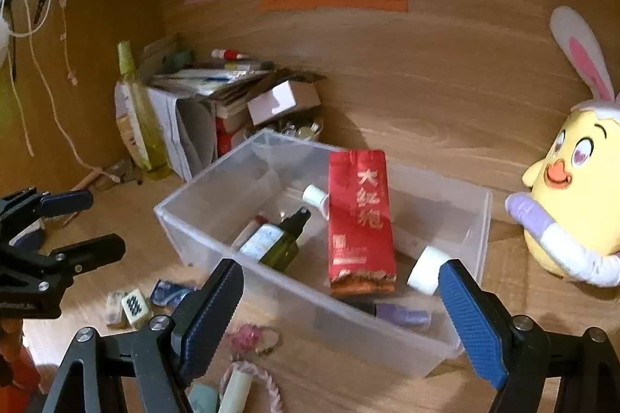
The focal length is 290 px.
Since the red packet won't move, the yellow bunny-eared plush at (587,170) must go to the left in the image to meet it.
Along the image's vertical axis, the red packet is displaced from the yellow bunny-eared plush in this direction: down.
